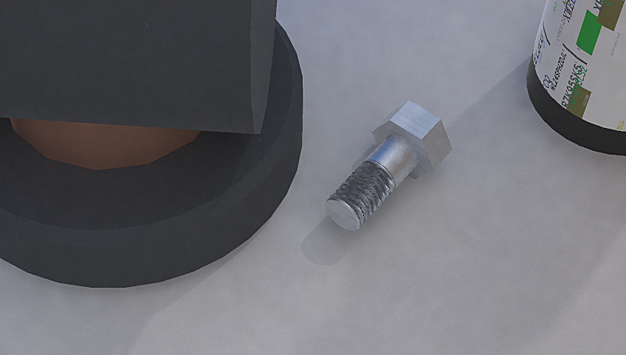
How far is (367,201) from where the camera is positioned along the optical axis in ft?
1.210

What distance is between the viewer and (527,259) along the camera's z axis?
37.6 centimetres

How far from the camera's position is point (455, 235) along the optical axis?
381 millimetres

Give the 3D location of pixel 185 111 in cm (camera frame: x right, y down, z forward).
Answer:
(-3.8, -2.0, 30.8)

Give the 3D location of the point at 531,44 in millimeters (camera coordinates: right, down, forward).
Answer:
(94, -57, 440)

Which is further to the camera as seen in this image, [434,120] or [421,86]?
[421,86]

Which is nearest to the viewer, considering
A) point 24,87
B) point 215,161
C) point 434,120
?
point 24,87

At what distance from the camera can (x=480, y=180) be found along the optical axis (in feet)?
1.300

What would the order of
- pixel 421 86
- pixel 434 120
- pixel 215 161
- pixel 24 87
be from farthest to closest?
pixel 421 86, pixel 434 120, pixel 215 161, pixel 24 87

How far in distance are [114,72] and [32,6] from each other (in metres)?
0.029

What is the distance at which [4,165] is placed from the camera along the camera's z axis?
0.352 meters

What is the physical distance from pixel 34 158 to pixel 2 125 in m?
0.020

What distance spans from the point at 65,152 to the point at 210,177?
0.050 meters

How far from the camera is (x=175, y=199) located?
346mm

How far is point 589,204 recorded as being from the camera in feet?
1.282

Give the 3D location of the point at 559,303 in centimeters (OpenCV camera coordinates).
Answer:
(8.8, 4.5, 36.5)

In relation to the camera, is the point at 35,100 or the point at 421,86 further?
the point at 421,86

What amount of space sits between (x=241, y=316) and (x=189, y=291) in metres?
0.022

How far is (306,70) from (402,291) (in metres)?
0.111

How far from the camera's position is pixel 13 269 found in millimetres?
368

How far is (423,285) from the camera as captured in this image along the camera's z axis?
1.208 ft

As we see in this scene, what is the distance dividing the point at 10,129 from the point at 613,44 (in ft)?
0.705

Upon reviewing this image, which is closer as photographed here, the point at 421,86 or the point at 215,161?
the point at 215,161
